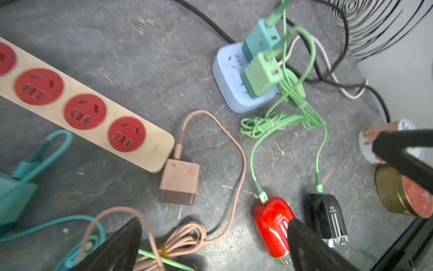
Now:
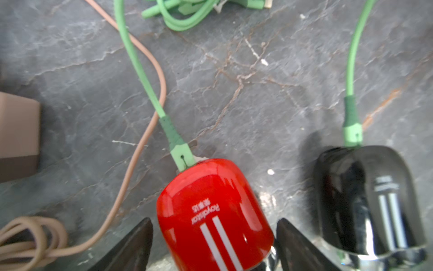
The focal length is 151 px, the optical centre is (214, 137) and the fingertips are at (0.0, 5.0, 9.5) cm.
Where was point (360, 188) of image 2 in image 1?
[324, 212]
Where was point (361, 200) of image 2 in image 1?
[325, 216]
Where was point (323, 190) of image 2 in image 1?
[311, 214]
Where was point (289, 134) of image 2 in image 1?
[294, 186]
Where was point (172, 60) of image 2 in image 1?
[247, 149]
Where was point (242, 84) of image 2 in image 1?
[275, 161]
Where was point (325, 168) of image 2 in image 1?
[311, 203]
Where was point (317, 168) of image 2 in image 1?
[307, 203]
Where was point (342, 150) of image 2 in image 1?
[316, 195]
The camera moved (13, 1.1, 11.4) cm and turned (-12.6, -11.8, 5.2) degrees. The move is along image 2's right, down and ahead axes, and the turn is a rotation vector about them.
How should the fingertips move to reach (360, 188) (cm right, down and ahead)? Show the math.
Match in image 1: (324, 212)
Lens distortion: small, but non-square pixels can throw off triangulation
Depth by eye ≈ 8.7 cm
Right of the camera = (x − centre x) × depth / focal length = (360 − 214) × 8.7 / 151 = 8.4 cm
Down from the camera = (y − centre y) × depth / focal length = (188 − 137) × 8.7 / 151 = 2.9 cm
Offset = (right, down, depth) − fingertips = (8.4, 2.9, 8.7) − (0.0, 5.0, 9.5) = (8.4, -2.1, -0.8) cm
Is that point where the fingertips would close? no
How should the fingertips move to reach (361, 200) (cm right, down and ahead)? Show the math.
Match in image 1: (325, 216)
Lens distortion: small, but non-square pixels can throw off triangulation
Depth by eye ≈ 8.7 cm
Right of the camera ≈ 8.4 cm
Down from the camera ≈ 3.4 cm
Offset = (right, down, depth) − fingertips = (8.4, 3.4, 8.7) − (0.0, 5.0, 9.5) = (8.4, -1.6, -0.8) cm
Is that point where the fingertips would close? no
